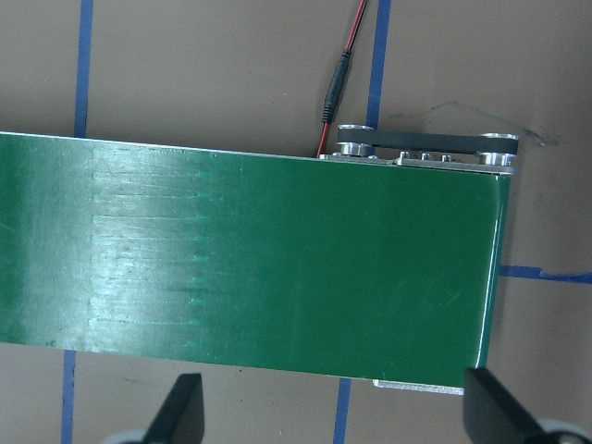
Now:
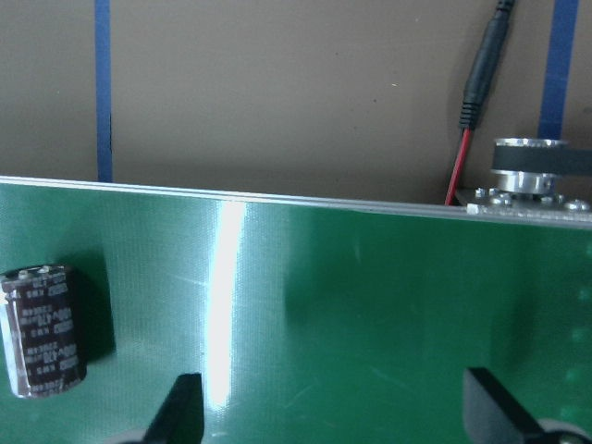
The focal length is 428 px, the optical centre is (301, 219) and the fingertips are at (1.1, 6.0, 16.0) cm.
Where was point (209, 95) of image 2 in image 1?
[162, 92]
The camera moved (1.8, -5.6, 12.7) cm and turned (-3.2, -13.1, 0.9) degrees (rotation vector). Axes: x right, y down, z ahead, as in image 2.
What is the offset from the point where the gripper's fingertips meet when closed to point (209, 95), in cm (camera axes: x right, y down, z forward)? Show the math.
Same point in image 1: (162, 92)
Lens distortion: small
Without the rotation = (162, 92) rotated by (3.2, 13.1, -0.9) degrees = (261, 73)
Shift in x = 261 - 209 = 52 px
Pixels from centre = 261 - 301 = -40 px
Depth = (focal length * move right - pixels from centre * move ahead) / shift = (428 * 1.8 - (-40) * 12.7) / 52 = (770.4 - (-508)) / 52 = 1278.4 / 52 = 24.6 cm
Right of the camera = (x - centre x) * depth / focal length = (209 - 301) * 24.6 / 428 = -5.3 cm
Down from the camera = (y - centre y) * depth / focal length = (95 - 219) * 24.6 / 428 = -7.1 cm
Offset = (right, down, depth) - fingertips = (-5.3, -7.1, 24.6) - (1.1, 6.0, 16.0) = (-6.4, -13.1, 8.6) cm
Would the fingertips close on that exact spot? no
